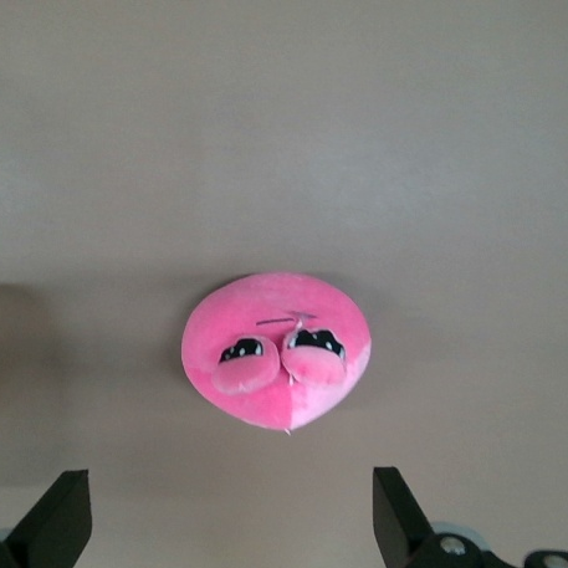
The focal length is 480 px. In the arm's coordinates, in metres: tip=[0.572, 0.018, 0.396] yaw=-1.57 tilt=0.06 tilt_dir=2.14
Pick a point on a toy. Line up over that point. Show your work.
Toy: pixel (276, 347)
Spot straight below the gripper: (263, 322)
Gap right in the picture ≈ 0.012 m
Gap up in the picture ≈ -0.015 m
Picture right, in the arm's axes = (cos(yaw), sin(yaw)) = (cos(-1.57), sin(-1.57)) = (0.001, -1.000)
Picture up, in the arm's axes = (-sin(yaw), cos(yaw)) = (1.000, 0.001)
Move = gap right × picture right + gap up × picture up = 0.012 × (0.001, -1.000) + (-0.015) × (1.000, 0.001) = (-0.015, -0.012) m
Goal = tip + move = (0.572, 0.018) + (-0.015, -0.012) = (0.557, 0.006) m
Length of the move = √((-0.015)² + (-0.012)²) = 0.019 m
Already lined up (within 0.02 m)? 0.019 < 0.02, so yes
